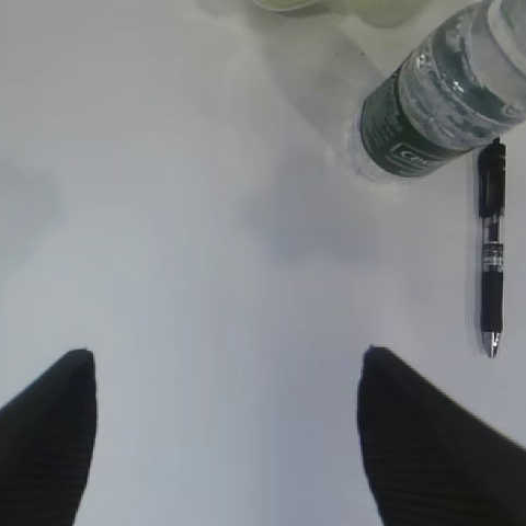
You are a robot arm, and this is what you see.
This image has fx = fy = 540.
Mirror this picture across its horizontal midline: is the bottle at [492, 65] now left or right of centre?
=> right
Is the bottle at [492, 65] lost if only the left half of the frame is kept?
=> yes
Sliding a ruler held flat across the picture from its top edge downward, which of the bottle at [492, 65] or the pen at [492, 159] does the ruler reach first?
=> the bottle
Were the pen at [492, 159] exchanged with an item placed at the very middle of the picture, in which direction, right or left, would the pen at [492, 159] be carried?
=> left
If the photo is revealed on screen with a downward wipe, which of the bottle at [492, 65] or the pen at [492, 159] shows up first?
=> the bottle
